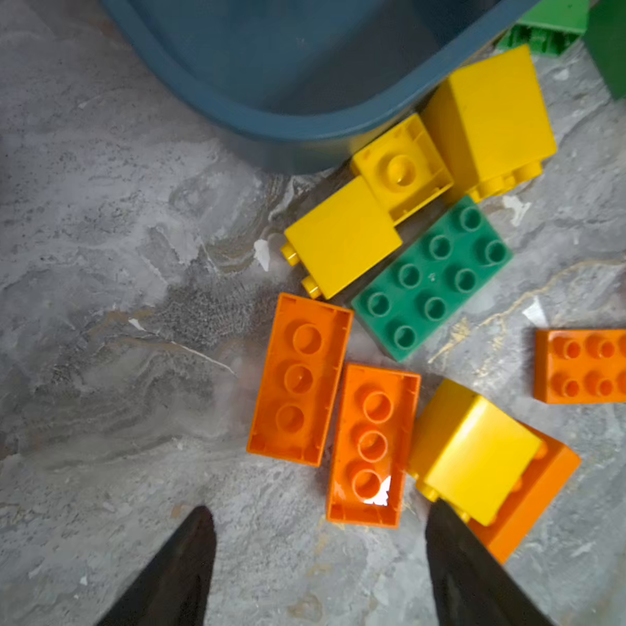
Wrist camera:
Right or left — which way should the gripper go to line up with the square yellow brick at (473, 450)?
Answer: right
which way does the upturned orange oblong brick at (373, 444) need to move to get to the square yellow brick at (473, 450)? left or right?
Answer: right
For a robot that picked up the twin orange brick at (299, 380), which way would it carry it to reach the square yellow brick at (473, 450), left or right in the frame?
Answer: right
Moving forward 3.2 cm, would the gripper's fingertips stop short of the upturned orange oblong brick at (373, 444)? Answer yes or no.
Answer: yes
